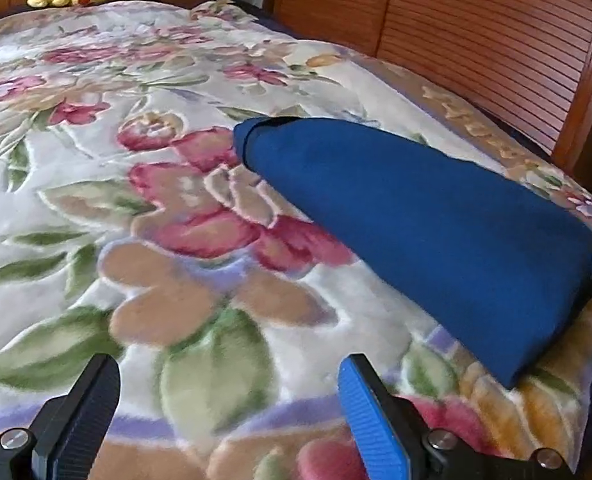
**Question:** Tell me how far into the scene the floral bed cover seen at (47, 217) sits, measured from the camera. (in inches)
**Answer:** About 10.9 inches.

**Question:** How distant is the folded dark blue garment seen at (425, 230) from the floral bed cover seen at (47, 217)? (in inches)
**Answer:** That's roughly 11.6 inches.

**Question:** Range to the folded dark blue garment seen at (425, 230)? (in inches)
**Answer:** Approximately 10.7 inches.

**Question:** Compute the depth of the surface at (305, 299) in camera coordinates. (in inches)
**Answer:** I'd estimate 10.5 inches.

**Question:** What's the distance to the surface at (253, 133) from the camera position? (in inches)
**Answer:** The camera is 15.8 inches from the surface at (253, 133).

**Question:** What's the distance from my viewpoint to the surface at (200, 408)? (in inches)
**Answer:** Maybe 7.0 inches.

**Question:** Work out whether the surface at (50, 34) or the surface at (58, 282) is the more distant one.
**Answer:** The surface at (50, 34) is the farther one.

